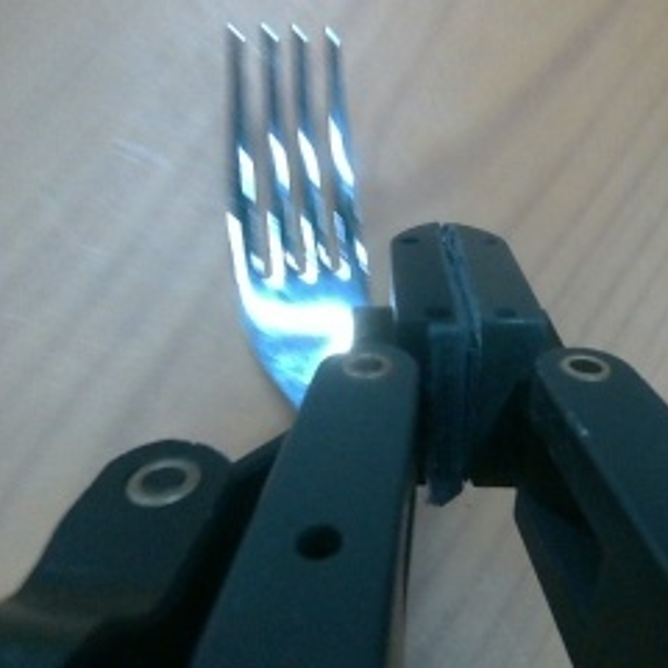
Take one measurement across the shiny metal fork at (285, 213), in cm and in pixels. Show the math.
Actual span: about 2.4 cm
Edges: (230, 221), (354, 205)
Span in the image = sqrt((354 - 230)^2 + (221 - 205)^2) = 125 px
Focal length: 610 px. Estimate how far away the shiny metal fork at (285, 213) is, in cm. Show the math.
Distance = focal length * actual span / span in the image = 610 * 2.4 / 125 = 11.7 cm
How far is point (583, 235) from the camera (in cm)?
13.4
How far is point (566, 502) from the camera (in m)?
0.077
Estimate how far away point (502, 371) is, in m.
0.085
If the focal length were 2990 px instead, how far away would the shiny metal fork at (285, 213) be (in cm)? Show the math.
Distance = focal length * actual span / span in the image = 2990 * 2.4 / 125 = 57.4 cm
